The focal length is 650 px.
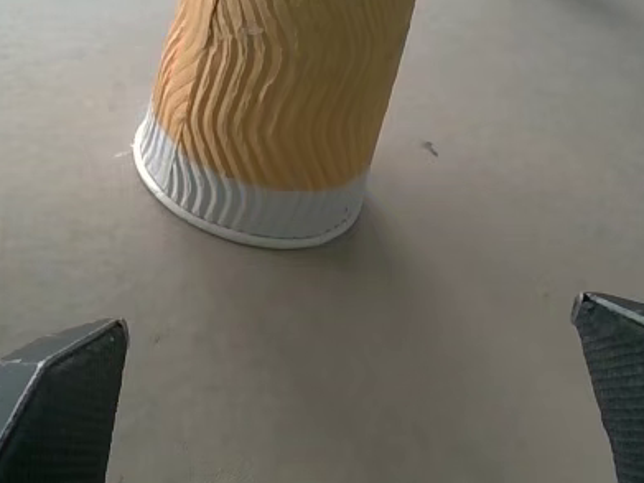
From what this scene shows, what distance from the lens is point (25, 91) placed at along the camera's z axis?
0.653 feet

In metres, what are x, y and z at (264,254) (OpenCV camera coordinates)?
(-0.016, 0.004, 0.178)

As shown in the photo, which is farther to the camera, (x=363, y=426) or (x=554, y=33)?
(x=554, y=33)

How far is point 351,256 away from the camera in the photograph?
18.7 cm

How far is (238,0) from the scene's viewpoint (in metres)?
0.15

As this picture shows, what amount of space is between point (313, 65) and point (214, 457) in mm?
93

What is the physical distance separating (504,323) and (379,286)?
0.04m

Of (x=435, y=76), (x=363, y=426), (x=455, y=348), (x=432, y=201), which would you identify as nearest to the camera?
(x=363, y=426)

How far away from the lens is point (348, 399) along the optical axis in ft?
0.49

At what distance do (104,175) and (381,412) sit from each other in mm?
101

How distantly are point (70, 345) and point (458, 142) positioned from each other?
19.9cm

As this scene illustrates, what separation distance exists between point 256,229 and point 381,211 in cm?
4.5

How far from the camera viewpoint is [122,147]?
19.4cm

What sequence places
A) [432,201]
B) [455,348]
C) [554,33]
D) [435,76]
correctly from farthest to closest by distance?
[554,33] → [435,76] → [432,201] → [455,348]

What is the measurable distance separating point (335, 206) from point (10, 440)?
0.440 ft

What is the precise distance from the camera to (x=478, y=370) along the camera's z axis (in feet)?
0.55

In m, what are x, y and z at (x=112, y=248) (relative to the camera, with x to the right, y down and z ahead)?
(-0.053, 0.002, 0.163)

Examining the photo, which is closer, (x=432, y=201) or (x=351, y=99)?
(x=351, y=99)

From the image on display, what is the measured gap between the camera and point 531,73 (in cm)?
32.3

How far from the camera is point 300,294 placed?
17.0 centimetres

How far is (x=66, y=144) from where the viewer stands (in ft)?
0.61

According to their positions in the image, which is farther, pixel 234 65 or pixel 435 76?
pixel 435 76

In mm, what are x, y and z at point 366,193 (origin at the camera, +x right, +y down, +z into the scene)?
(14, -15, 213)
